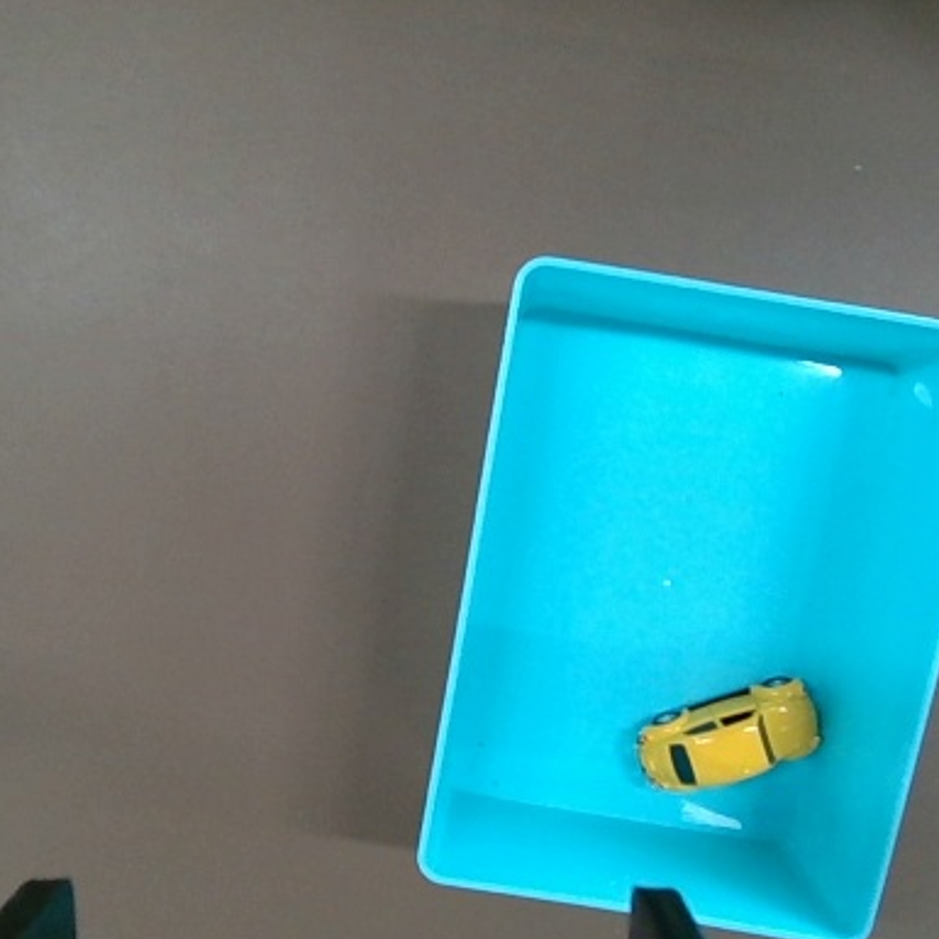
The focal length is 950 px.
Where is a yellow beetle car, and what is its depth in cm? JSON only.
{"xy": [730, 735], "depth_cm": 53.9}
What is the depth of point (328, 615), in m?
0.579
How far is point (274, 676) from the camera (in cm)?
58.6
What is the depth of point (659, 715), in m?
0.579
